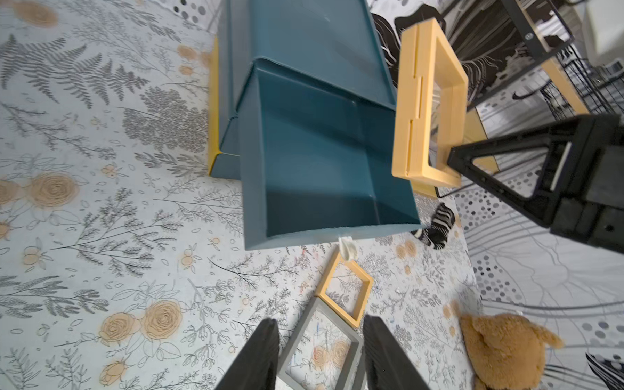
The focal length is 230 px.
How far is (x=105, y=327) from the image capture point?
254 millimetres

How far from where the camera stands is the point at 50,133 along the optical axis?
0.939ft

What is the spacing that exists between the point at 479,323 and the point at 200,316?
58.7 centimetres

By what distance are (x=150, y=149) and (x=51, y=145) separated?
0.095 metres

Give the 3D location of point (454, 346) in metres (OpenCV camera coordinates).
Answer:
(0.328, 0.325, 0.527)

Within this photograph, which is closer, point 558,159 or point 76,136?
point 558,159

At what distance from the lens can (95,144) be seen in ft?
1.003

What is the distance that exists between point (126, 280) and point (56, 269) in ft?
0.202

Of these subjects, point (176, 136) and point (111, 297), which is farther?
point (176, 136)

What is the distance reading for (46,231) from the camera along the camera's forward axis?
10.10 inches

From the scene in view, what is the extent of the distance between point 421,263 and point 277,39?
544 mm

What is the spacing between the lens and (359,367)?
0.384 metres

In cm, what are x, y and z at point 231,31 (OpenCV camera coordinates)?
(-9.4, -17.9, 27.5)

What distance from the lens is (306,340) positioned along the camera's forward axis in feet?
1.171

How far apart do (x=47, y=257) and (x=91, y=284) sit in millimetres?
49

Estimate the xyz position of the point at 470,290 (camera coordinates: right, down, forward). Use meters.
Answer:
(0.439, 0.248, 0.638)

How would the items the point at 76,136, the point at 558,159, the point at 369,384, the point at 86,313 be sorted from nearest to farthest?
1. the point at 369,384
2. the point at 558,159
3. the point at 86,313
4. the point at 76,136

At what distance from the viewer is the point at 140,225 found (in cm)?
30.1

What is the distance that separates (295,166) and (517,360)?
0.612m

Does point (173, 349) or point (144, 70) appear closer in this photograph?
point (173, 349)

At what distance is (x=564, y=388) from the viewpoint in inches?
22.07

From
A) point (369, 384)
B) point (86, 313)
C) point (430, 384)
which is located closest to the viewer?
point (369, 384)

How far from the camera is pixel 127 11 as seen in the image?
390 millimetres
